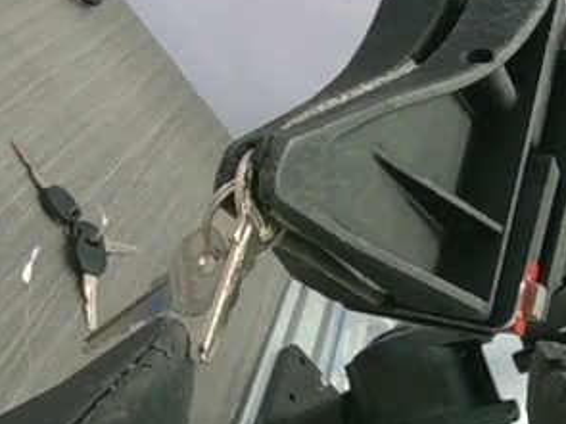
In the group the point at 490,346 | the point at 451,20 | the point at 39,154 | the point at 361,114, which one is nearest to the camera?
the point at 361,114

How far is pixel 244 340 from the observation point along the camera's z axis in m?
0.565

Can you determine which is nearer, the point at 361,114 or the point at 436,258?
the point at 361,114

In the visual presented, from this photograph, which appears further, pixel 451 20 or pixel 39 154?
pixel 39 154

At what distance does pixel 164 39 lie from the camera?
71.6 cm

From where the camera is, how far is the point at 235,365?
1.775 ft

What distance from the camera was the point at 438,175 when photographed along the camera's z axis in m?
0.211

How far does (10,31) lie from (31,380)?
233 millimetres

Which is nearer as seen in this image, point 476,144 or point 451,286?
point 451,286

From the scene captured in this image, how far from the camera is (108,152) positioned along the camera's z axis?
55.0 cm

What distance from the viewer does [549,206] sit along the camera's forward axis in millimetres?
220

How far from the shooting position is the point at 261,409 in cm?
52.5

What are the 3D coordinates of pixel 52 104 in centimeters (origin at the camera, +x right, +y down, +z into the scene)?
(-13.8, -6.5, 53.1)

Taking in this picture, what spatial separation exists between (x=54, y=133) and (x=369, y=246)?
14.77 inches

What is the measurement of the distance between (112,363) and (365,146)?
0.259 ft

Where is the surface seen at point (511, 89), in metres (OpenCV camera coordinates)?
(0.062, -0.033, 0.219)

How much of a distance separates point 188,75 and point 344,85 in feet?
1.764

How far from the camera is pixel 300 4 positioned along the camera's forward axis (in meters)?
0.680

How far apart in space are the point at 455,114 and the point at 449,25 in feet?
0.123

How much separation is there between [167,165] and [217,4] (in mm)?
168

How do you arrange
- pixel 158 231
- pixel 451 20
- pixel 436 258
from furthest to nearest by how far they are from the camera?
pixel 158 231 > pixel 451 20 > pixel 436 258

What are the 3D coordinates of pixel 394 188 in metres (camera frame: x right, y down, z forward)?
(0.026, -0.005, 0.192)

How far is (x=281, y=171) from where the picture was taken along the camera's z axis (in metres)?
0.160
